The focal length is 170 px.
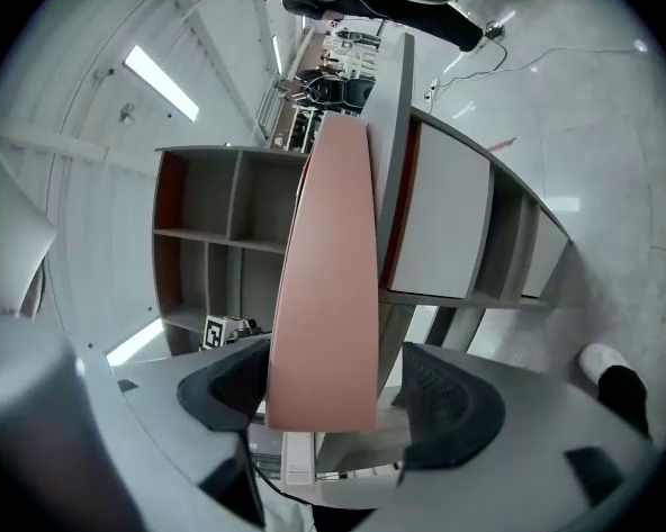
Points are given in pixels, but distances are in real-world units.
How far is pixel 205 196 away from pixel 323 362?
0.67 m

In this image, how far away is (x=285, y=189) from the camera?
51.5cm

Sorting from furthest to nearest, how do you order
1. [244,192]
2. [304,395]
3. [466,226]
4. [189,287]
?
[189,287], [244,192], [466,226], [304,395]

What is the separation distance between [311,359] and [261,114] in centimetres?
512.5

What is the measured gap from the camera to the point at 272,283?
23.09 inches

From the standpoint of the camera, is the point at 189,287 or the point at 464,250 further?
the point at 189,287

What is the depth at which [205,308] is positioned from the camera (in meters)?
0.58

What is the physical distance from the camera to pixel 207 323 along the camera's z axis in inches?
11.25

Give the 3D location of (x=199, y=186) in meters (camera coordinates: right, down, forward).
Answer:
(-0.472, -0.277, 0.473)

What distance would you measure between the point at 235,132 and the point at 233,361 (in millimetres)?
4461

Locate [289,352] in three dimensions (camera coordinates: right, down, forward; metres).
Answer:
(-0.019, 0.039, 0.070)

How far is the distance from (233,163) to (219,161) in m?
0.05

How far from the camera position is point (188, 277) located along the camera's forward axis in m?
0.55

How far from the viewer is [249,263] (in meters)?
0.56

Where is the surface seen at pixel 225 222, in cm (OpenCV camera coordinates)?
(-37.2, -14.9, 52.0)

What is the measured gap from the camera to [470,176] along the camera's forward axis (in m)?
0.15

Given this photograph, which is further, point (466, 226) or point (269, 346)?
point (466, 226)

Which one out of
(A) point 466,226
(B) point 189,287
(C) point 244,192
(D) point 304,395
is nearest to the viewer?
(D) point 304,395

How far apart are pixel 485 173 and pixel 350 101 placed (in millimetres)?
2486

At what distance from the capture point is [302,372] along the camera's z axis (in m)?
0.07

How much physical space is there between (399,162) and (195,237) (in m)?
0.53

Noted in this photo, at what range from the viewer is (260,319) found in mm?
618
